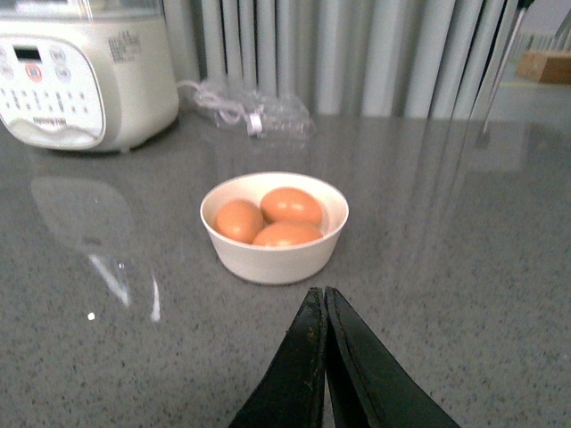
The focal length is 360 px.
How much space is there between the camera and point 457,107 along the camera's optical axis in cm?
67.5

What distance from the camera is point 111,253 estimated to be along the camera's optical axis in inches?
12.20

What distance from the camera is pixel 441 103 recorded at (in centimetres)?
67.1

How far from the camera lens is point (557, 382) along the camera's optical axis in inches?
8.30

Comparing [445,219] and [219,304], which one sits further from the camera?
[445,219]

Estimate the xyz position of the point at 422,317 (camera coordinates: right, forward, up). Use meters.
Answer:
(0.097, 0.252, -0.071)

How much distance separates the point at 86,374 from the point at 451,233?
1.049 ft

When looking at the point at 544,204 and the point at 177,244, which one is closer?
the point at 177,244

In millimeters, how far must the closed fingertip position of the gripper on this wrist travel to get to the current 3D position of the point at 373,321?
165

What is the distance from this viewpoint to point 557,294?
0.27 meters

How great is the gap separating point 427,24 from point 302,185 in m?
0.47

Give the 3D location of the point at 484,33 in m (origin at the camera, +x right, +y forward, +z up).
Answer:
(0.336, 0.595, 0.313)

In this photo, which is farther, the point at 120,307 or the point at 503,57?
the point at 503,57

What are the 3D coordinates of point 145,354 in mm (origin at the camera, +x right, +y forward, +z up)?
(-89, 223, -86)

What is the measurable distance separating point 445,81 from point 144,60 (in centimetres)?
51.6

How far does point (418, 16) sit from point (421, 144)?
24.0 centimetres

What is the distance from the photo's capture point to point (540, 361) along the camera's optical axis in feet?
0.73

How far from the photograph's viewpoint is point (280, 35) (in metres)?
0.62

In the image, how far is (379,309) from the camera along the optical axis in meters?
0.26

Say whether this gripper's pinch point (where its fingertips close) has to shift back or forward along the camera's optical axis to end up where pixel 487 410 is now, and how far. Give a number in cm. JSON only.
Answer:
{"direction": "forward", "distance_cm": 9.5}

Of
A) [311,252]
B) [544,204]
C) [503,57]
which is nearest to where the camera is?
[311,252]

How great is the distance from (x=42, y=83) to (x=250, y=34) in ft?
1.14

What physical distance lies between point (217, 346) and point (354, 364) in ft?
0.58

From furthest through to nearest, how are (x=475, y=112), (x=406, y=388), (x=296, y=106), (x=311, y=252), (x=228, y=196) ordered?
(x=475, y=112), (x=296, y=106), (x=228, y=196), (x=311, y=252), (x=406, y=388)

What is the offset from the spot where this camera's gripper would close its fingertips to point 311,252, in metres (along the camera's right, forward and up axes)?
(0.010, 0.155, -0.002)

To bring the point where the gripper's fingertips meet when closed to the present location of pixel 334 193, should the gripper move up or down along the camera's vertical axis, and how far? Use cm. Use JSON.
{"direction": "up", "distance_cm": 4.4}

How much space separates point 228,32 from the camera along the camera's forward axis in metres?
0.63
